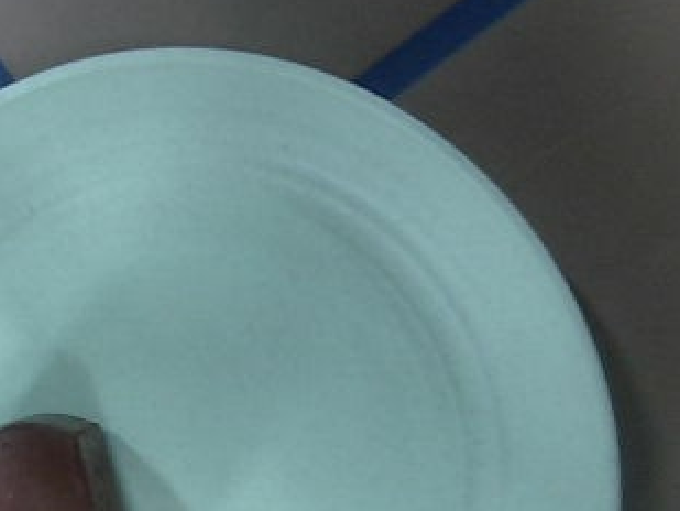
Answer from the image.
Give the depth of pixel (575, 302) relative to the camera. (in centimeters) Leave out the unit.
23.4
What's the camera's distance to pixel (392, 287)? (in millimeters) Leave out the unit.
255
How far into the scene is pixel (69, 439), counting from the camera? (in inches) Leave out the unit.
8.7
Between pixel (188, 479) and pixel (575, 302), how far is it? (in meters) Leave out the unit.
0.102
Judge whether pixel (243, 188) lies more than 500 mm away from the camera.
Nope.
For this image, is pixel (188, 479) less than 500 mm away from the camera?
Yep.
